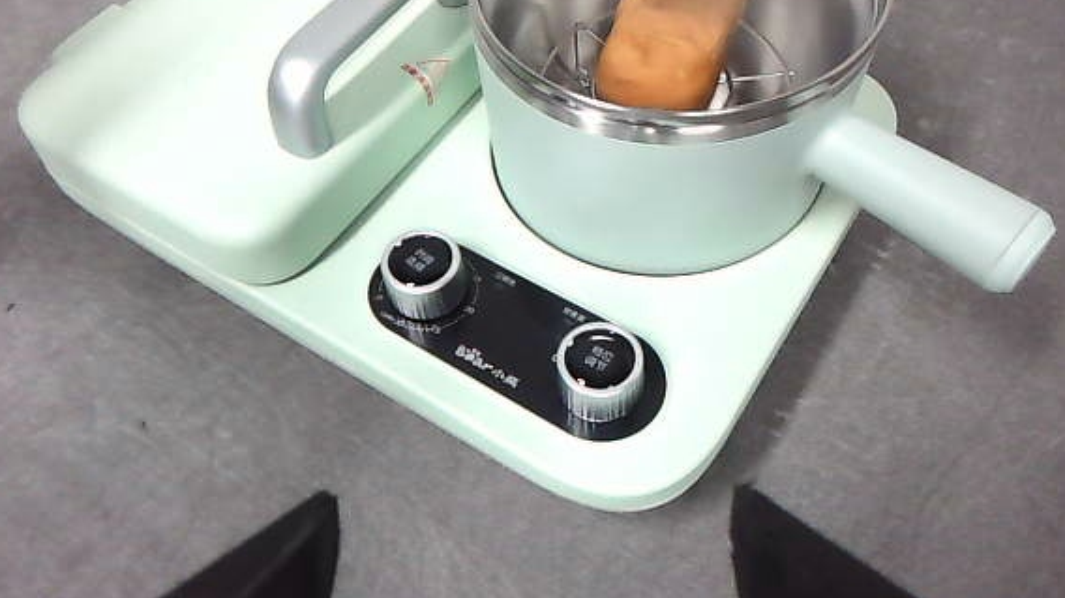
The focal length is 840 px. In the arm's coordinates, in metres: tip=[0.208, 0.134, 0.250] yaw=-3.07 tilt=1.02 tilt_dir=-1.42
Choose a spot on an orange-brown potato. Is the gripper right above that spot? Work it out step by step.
Orange-brown potato: at (666, 34)
Spot straight below the gripper: below the image
Error right in the image ≈ 0.040 m
Error up in the image ≈ 0.226 m
Image right, in the arm's axes = (cos(yaw), sin(yaw)) = (cos(-3.07), sin(-3.07)) = (-0.997, -0.072)
Image up, in the arm's axes = (-sin(yaw), cos(yaw)) = (0.072, -0.997)
Move = error right · image right + error up · image up = 0.040 · (-0.997, -0.072) + 0.226 · (0.072, -0.997) = (-0.024, -0.228) m
New position = tip + move = (0.208, 0.134) + (-0.024, -0.228) = (0.184, -0.094) m
Length of the move = √((-0.024)² + (-0.228)²) = 0.229 m
Lined up (within 0.02 m)? 0.229 ≥ 0.02, so no
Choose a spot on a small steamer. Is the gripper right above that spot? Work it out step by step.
Small steamer: at (666, 186)
Spot straight below the gripper: below the image
Error right in the image ≈ 0.036 m
Error up in the image ≈ 0.171 m
Image right, in the arm's axes = (cos(yaw), sin(yaw)) = (cos(-3.07), sin(-3.07)) = (-0.997, -0.072)
Image up, in the arm's axes = (-sin(yaw), cos(yaw)) = (0.072, -0.997)
Move = error right · image right + error up · image up = 0.036 · (-0.997, -0.072) + 0.171 · (0.072, -0.997) = (-0.024, -0.173) m
New position = tip + move = (0.208, 0.134) + (-0.024, -0.173) = (0.184, -0.039) m
Length of the move = √((-0.024)² + (-0.173)²) = 0.175 m
Lined up (within 0.02 m)? 0.175 ≥ 0.02, so no
